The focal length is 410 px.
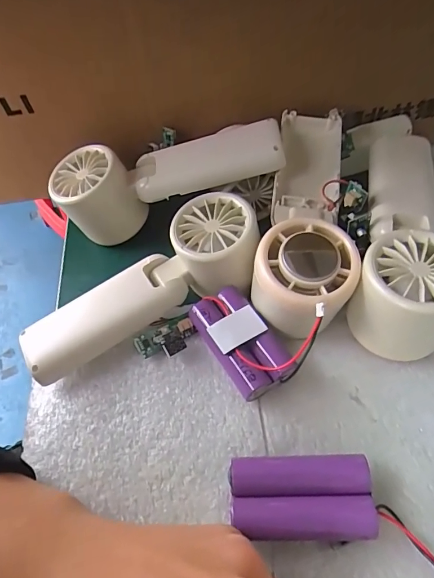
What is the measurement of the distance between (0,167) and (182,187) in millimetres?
162

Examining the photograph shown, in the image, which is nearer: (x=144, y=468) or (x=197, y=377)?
(x=144, y=468)

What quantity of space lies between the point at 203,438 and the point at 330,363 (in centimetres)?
8.5

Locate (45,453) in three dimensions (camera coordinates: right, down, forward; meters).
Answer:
(-0.096, 0.092, 0.227)

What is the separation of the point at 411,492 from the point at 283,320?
0.349 ft

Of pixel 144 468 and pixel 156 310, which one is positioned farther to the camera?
pixel 156 310

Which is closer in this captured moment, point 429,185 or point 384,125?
point 429,185

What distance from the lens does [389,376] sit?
23.4cm

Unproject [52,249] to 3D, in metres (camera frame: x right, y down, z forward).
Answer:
(-0.602, -0.143, 1.486)

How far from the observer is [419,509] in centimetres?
19.7

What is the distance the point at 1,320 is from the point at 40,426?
3.522ft

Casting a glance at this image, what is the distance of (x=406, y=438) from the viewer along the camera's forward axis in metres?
0.21

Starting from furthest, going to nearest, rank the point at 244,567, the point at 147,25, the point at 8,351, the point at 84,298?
the point at 8,351
the point at 84,298
the point at 147,25
the point at 244,567

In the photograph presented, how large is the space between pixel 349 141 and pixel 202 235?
137mm

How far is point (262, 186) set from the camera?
296mm

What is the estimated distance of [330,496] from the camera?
7.49 inches

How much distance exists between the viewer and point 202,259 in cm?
24.1

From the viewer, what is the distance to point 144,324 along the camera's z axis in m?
0.26

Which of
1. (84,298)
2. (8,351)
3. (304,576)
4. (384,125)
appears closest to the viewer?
(304,576)

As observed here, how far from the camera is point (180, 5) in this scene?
0.667 feet

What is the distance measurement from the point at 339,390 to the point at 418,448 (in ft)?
0.16

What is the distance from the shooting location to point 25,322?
1185mm

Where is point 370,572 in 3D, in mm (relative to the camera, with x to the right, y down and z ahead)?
(70, 129, 185)
